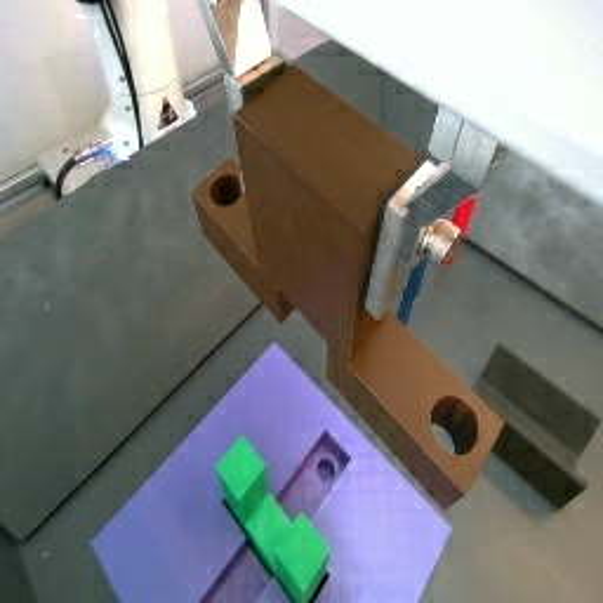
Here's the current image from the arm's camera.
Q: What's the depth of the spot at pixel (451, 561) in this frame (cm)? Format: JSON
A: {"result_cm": 36.5}
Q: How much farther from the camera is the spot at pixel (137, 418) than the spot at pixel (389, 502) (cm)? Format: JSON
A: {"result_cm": 9.0}
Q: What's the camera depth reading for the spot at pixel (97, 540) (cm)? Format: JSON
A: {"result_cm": 32.3}
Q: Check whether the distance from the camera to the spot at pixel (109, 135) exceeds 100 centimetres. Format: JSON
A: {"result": false}
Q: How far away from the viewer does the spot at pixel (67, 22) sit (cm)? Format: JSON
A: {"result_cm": 65.5}
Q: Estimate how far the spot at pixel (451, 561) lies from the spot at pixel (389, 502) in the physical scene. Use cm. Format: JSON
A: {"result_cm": 9.1}
